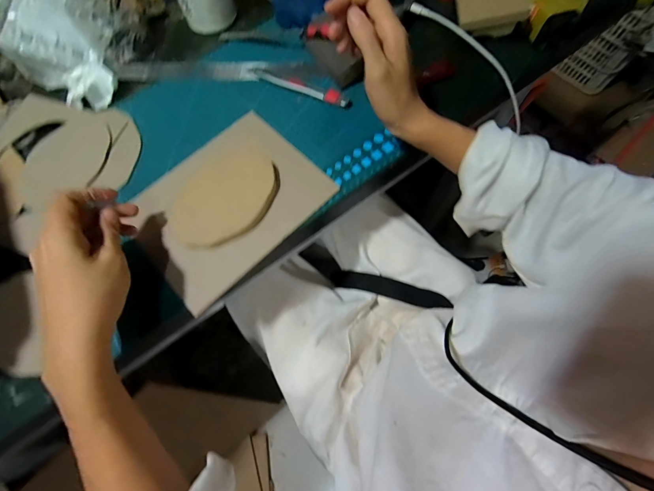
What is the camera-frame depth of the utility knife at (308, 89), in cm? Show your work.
Opposite edges: (256, 74), (351, 102)
Physical size across the line of sight ≈ 12.8 cm
Size in the image = √((351 - 256)² + (102 - 74)²) = 99 px
Focal length ≈ 320 px
Depth = focal length · physical size / size in the image = 320 · 12.8 / 99 = 41.4 cm
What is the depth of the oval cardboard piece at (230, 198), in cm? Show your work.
Opposite edges: (178, 240), (270, 158)
Physical size across the line of sight ≈ 14.0 cm
Size in the image = √((270 - 178)² + (240 - 158)²) = 123 px
Depth = focal length · physical size / size in the image = 320 · 14.0 / 123 = 36.4 cm
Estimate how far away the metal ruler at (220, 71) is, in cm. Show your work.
Opposite edges: (116, 72), (319, 69)
Physical size across the line of sight ≈ 27.9 cm
Size in the image = √((319 - 116)² + (72 - 69)²) = 203 px
Depth = focal length · physical size / size in the image = 320 · 27.9 / 203 = 44.0 cm
